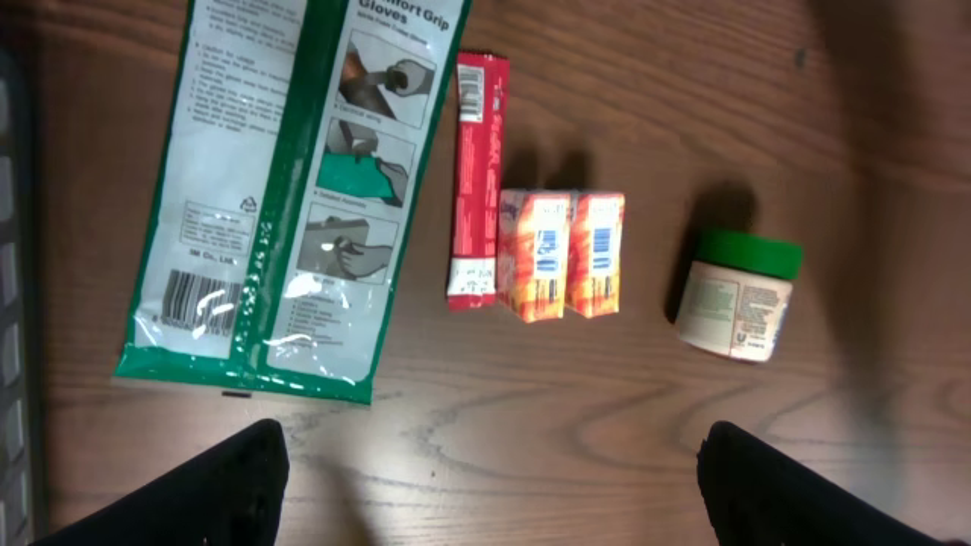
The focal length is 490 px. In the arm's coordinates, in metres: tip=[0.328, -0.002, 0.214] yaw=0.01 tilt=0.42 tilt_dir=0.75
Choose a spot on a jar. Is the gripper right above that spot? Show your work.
Jar: pixel (744, 273)
Spot straight below the gripper: (376, 270)
Offset right in the image: about 0.232 m
Offset up in the image: about -0.004 m
Image right, in the arm's axes = (cos(yaw), sin(yaw)) = (cos(0.01), sin(0.01)) = (1.000, 0.010)
Image up, in the arm's axes = (-sin(yaw), cos(yaw)) = (-0.010, 1.000)
Move = offset right * image right + offset up * image up = 0.232 * (1.000, 0.010) + (-0.004) * (-0.010, 1.000) = (0.232, -0.002) m
Target = tip + move = (0.328, -0.002) + (0.232, -0.002) = (0.560, -0.004) m
Distance to move = sqrt(0.232^2 + (-0.002)^2) = 0.232 m
Lined up (within 0.02 m)? 0.232 >= 0.02, so no
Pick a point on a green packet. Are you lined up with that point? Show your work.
Green packet: pixel (311, 84)
Spot straight below the gripper: (376, 270)
Offset right in the image: about -0.032 m
Offset up in the image: about 0.102 m
Image right, in the arm's axes = (cos(yaw), sin(yaw)) = (cos(0.01), sin(0.01)) = (1.000, 0.010)
Image up, in the arm's axes = (-sin(yaw), cos(yaw)) = (-0.010, 1.000)
Move = offset right * image right + offset up * image up = -0.032 * (1.000, 0.010) + 0.102 * (-0.010, 1.000) = (-0.033, 0.102) m
Target = tip + move = (0.328, -0.002) + (-0.033, 0.102) = (0.295, 0.100) m
Distance to move = sqrt((-0.033)^2 + 0.102^2) = 0.107 m
Lined up (within 0.02 m)? 0.107 >= 0.02, so no
